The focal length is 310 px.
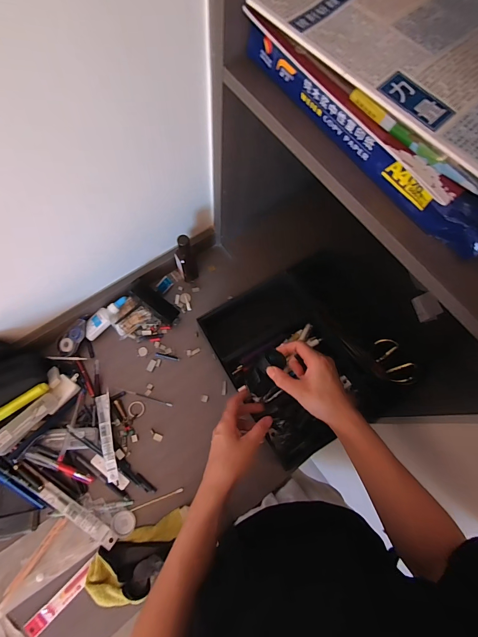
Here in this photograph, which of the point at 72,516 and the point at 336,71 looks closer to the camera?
the point at 336,71

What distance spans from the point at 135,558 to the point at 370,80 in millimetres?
693

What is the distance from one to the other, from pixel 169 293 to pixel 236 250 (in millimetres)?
182

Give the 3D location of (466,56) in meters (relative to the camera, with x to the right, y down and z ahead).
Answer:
(0.205, -0.236, 0.283)

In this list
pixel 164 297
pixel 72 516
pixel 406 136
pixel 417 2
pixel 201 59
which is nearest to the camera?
pixel 406 136

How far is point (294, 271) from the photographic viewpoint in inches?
24.29

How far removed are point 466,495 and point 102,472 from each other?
564mm

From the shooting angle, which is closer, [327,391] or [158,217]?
[327,391]

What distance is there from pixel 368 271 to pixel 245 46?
1.339 feet

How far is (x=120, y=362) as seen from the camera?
64.1cm

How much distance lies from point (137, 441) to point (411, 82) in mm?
638

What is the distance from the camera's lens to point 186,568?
1.176 feet

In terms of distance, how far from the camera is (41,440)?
554 mm

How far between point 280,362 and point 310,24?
373mm

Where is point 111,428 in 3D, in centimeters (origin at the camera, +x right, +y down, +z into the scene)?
(-23.5, 20.3, 58.0)

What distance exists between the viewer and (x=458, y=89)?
27.0cm

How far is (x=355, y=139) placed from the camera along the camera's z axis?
0.311 meters

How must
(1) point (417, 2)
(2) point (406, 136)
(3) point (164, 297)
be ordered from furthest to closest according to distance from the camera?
(3) point (164, 297)
(1) point (417, 2)
(2) point (406, 136)

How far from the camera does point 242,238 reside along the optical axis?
0.721 metres

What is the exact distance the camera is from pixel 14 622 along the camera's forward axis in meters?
0.492

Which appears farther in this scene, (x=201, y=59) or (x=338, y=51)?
(x=201, y=59)

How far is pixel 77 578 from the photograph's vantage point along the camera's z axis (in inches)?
20.51

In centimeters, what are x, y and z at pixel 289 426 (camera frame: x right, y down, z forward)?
(9.0, 19.4, 56.5)
